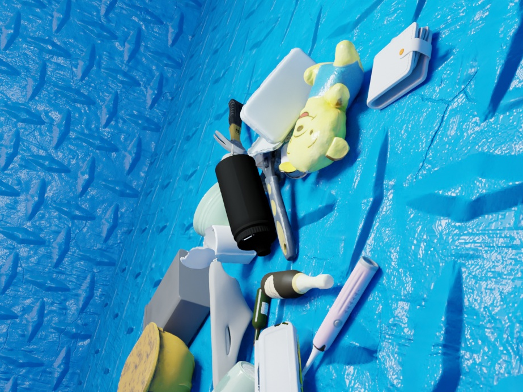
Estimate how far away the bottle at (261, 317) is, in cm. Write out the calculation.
Opposite edges: (263, 289), (254, 340)
Actual size across the view ≈ 9.2 cm
Size in pixels = √((263 - 254)² + (340 - 289)²) = 52 px
Focal length ≈ 520 px
Distance = focal length × actual size / size in pixels = 520 × 9.2 / 52 = 92.0 cm
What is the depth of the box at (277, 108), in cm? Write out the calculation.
Opposite edges: (312, 59), (247, 153)
Actual size across the view ≈ 22.1 cm
Size in pixels = √((312 - 247)² + (153 - 59)²) = 114 px
Distance = focal length × actual size / size in pixels = 520 × 22.1 / 114 = 100.8 cm
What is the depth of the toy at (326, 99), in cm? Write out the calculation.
Opposite edges: (345, 40), (310, 173)
Actual size across the view ≈ 23.4 cm
Size in pixels = √((345 - 310)² + (173 - 40)²) = 138 px
Distance = focal length × actual size / size in pixels = 520 × 23.4 / 138 = 88.2 cm
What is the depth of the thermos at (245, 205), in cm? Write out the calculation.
Opposite edges: (233, 155), (260, 256)
Actual size across the view ≈ 20.7 cm
Size in pixels = √((260 - 233)² + (256 - 155)²) = 105 px
Distance = focal length × actual size / size in pixels = 520 × 20.7 / 105 = 102.5 cm
